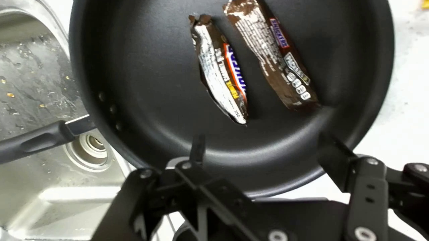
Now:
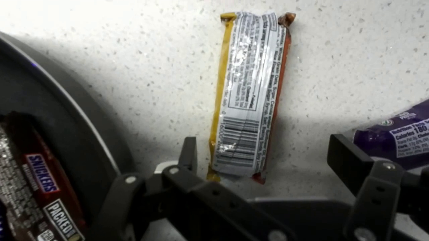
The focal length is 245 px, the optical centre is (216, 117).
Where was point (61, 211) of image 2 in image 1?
[293, 60]
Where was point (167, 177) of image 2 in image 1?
on the gripper
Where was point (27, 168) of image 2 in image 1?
[273, 29]
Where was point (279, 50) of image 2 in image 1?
out of view
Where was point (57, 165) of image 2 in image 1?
[283, 28]
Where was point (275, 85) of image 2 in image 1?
out of view
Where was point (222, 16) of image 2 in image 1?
out of view
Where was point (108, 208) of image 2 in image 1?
on the gripper
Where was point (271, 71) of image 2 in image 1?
out of view
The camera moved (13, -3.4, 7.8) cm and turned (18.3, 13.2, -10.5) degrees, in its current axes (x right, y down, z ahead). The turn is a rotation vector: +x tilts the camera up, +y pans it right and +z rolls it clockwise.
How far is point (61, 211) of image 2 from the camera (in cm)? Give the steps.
In image 1: (293, 60)
Lens distortion: small
With the camera's turn undone = (293, 60) rotated by (-18.3, -13.2, 10.5) degrees = (235, 149)
Disparity in x = 235 - 61 = 174 px
Pixels from centre = 235 - 216 = 19 px
Depth = (focal length * move right - pixels from centre * move ahead) / disparity = (245 * 13 - 19 * 7.8) / 174 = (3185 - 148.2) / 174 = 3036.8 / 174 = 17.5 cm
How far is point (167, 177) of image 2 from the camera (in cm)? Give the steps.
In image 1: it moves with the camera, so can't triangulate
Depth by eye ~ 10.7 cm
